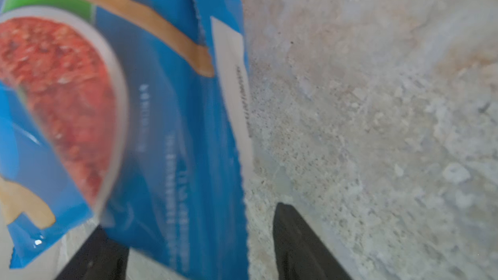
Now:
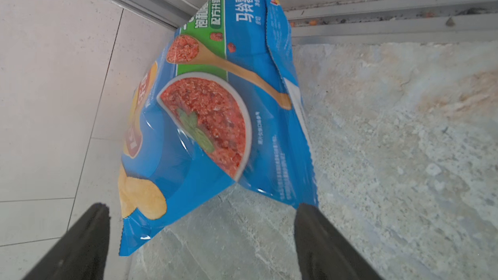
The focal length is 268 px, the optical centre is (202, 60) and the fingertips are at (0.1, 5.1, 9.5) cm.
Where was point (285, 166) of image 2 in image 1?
[184, 200]
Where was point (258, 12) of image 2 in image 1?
out of view
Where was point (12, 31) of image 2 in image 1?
out of view
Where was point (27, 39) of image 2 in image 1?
out of view
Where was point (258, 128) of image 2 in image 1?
[140, 119]
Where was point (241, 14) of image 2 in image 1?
out of view
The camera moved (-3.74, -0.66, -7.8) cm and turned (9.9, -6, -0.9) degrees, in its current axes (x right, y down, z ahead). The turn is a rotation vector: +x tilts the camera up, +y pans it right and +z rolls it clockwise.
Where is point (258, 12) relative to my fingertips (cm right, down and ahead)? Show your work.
Match in image 1: out of view, so can't triangulate
Depth ≈ 18.1 cm
Right of the camera ≈ 3.8 cm
Down from the camera ≈ -3.0 cm
Offset = (right, down, depth) - fingertips = (3.8, -3.0, 18.1) - (0.1, 5.1, 9.5) = (3.7, -8.1, 8.6) cm
Would the fingertips close on that exact spot? no
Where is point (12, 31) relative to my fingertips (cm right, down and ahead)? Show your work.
Match in image 1: out of view, so can't triangulate
Depth ≈ 25.6 cm
Right of the camera = (x - centre x) × depth / focal length = (12 - 202) × 25.6 / 268 = -18.1 cm
Down from the camera = (y - centre y) × depth / focal length = (31 - 60) × 25.6 / 268 = -2.8 cm
Offset = (right, down, depth) - fingertips = (-18.1, -2.8, 25.6) - (0.1, 5.1, 9.5) = (-18.2, -7.9, 16.1) cm
Would the fingertips close on that exact spot? no
